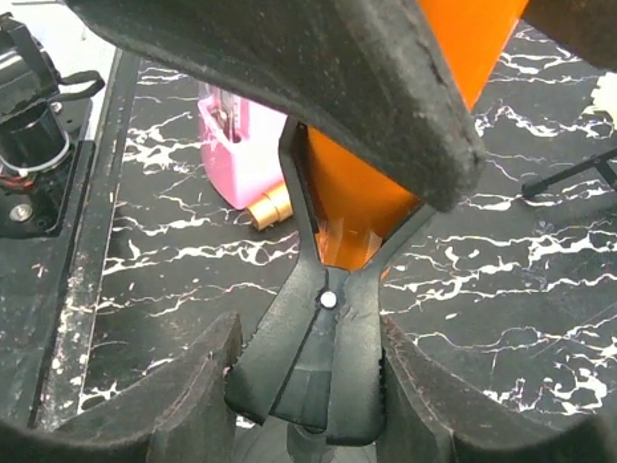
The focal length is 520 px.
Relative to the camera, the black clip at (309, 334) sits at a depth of 4.7 in.
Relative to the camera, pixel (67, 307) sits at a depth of 17.0 in.
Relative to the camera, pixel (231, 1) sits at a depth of 3.2 in.
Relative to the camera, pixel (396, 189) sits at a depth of 4.4 in.
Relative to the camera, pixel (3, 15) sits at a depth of 16.0 in.
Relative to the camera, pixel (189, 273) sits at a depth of 17.6 in.
